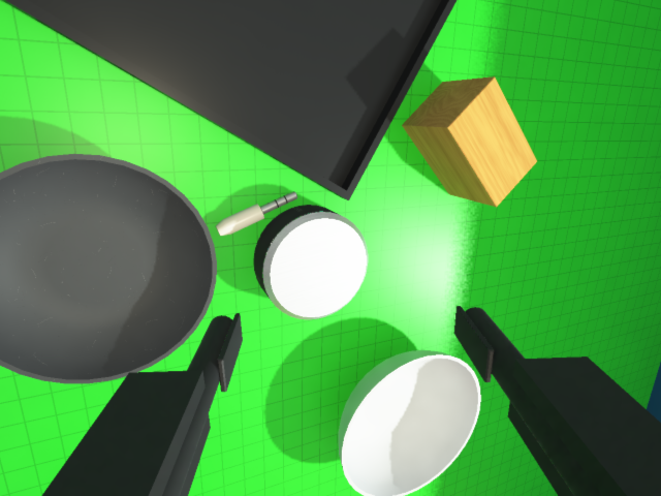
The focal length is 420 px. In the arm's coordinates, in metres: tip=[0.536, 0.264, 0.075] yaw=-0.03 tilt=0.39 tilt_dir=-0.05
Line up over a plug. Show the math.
Plug: at (251, 215)
Going straight down, the gripper lands at: (241, 218)
Offset right in the image ≈ 0.007 m
Offset up in the image ≈ 0.002 m
Image right, in the arm's axes = (cos(yaw), sin(yaw)) = (cos(-0.03), sin(-0.03)) = (1.000, -0.030)
Image up, in the arm's axes = (-sin(yaw), cos(yaw)) = (0.030, 1.000)
Move = offset right × image right + offset up × image up = 0.007 × (1.000, -0.030) + 0.002 × (0.030, 1.000) = (0.007, 0.002) m
New position = tip + move = (0.536, 0.264) + (0.007, 0.002) = (0.543, 0.266) m
Length of the move = √(0.007² + 0.002²) = 0.007 m
Lined up to begin with (within 0.02 m)? 0.007 < 0.02, so yes
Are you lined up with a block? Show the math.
Block: at (471, 140)
Going straight down, the gripper lands at: (241, 218)
Offset right in the image ≈ 0.162 m
Offset up in the image ≈ 0.050 m
Image right, in the arm's axes = (cos(yaw), sin(yaw)) = (cos(-0.03), sin(-0.03)) = (1.000, -0.030)
Image up, in the arm's axes = (-sin(yaw), cos(yaw)) = (0.030, 1.000)
Move = offset right × image right + offset up × image up = 0.162 × (1.000, -0.030) + 0.050 × (0.030, 1.000) = (0.164, 0.045) m
New position = tip + move = (0.536, 0.264) + (0.164, 0.045) = (0.700, 0.309) m
Length of the move = √(0.164² + 0.045²) = 0.170 m
Lined up (within 0.02 m)? 0.170 ≥ 0.02, so no
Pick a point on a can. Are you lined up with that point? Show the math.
Can: at (310, 261)
Going straight down, the gripper lands at: (241, 218)
Offset right in the image ≈ 0.042 m
Offset up in the image ≈ -0.032 m
Image right, in the arm's axes = (cos(yaw), sin(yaw)) = (cos(-0.03), sin(-0.03)) = (1.000, -0.030)
Image up, in the arm's axes = (-sin(yaw), cos(yaw)) = (0.030, 1.000)
Move = offset right × image right + offset up × image up = 0.042 × (1.000, -0.030) + (-0.032) × (0.030, 1.000) = (0.041, -0.033) m
New position = tip + move = (0.536, 0.264) + (0.041, -0.033) = (0.577, 0.231) m
Length of the move = √(0.041² + (-0.033)²) = 0.053 m
Lined up (within 0.02 m)? 0.053 ≥ 0.02, so no
